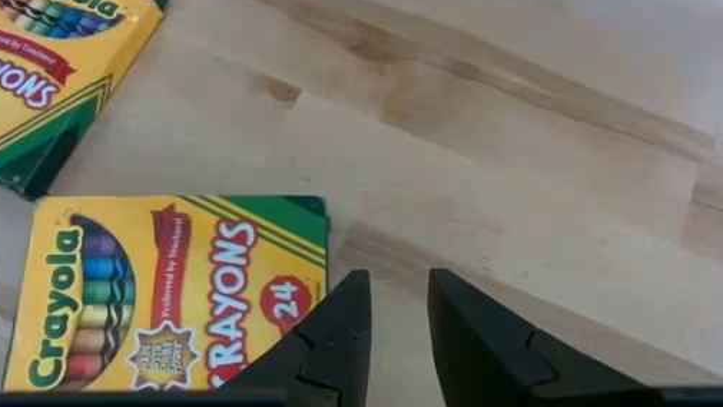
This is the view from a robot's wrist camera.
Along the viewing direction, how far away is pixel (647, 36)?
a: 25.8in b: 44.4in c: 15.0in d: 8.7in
d
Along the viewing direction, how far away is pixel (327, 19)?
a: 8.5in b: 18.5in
a
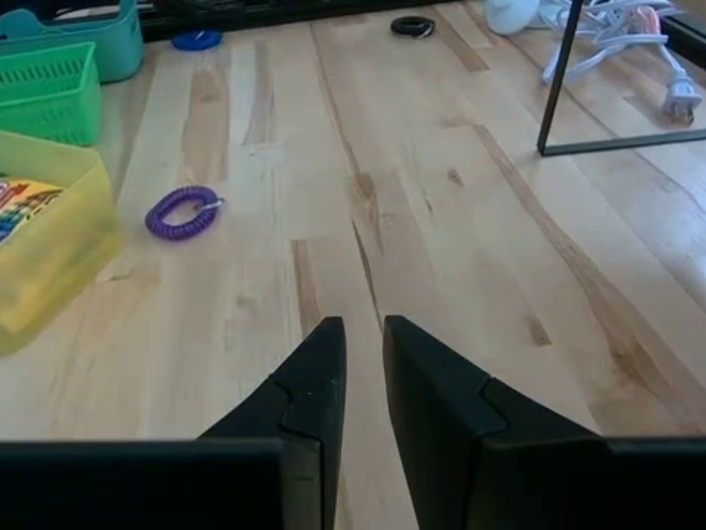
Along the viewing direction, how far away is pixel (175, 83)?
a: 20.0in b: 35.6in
a
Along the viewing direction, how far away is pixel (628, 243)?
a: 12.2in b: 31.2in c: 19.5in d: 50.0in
a
